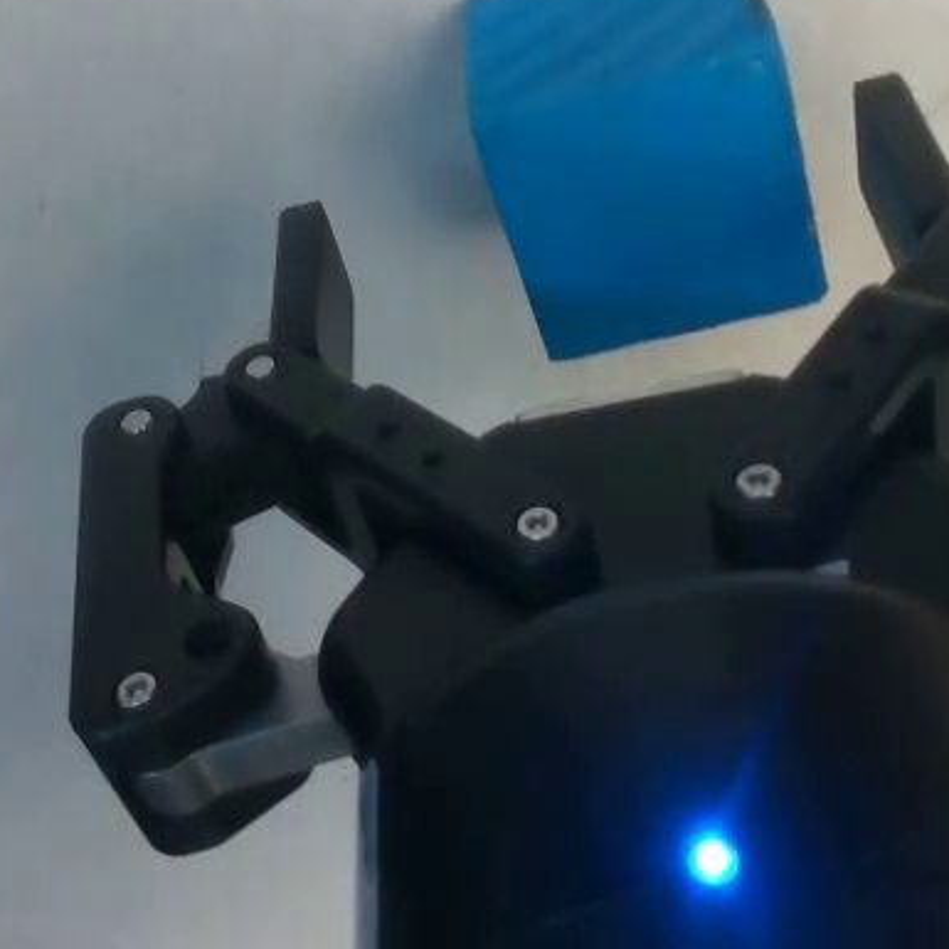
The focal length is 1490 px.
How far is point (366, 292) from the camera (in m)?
0.318
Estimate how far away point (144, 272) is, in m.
0.318
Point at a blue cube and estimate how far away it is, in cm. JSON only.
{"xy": [629, 85], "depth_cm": 23.0}
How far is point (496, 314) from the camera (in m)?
0.320
